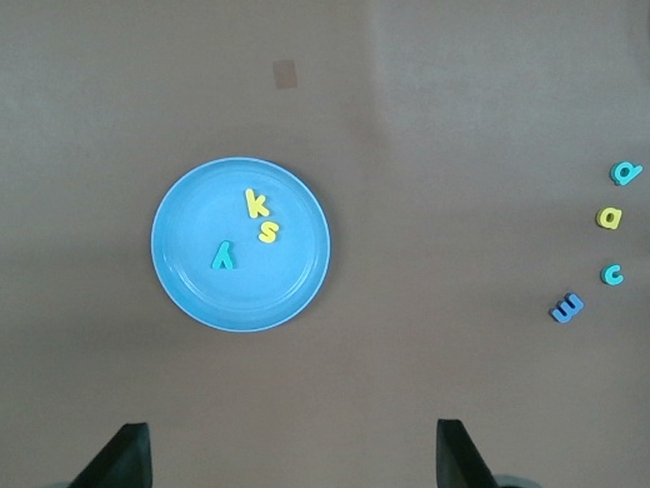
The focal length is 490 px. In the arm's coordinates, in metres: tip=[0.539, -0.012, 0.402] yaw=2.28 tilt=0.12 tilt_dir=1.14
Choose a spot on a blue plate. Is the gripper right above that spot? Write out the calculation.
Blue plate: pixel (240, 260)
Where the gripper would land: (299, 234)
Gap right in the image ≈ -0.069 m
Gap up in the image ≈ -0.030 m
Image right, in the arm's axes = (cos(yaw), sin(yaw)) = (cos(2.28), sin(2.28)) = (-0.651, 0.759)
Image up, in the arm's axes = (-sin(yaw), cos(yaw)) = (-0.759, -0.651)
Move = gap right · image right + gap up · image up = -0.069 · (-0.651, 0.759) + (-0.030) · (-0.759, -0.651) = (0.068, -0.033) m
New position = tip + move = (0.539, -0.012) + (0.068, -0.033) = (0.607, -0.045) m
Distance to move = √(0.068² + (-0.033)²) = 0.076 m
Lined up (within 0.02 m)? 0.076 ≥ 0.02, so no
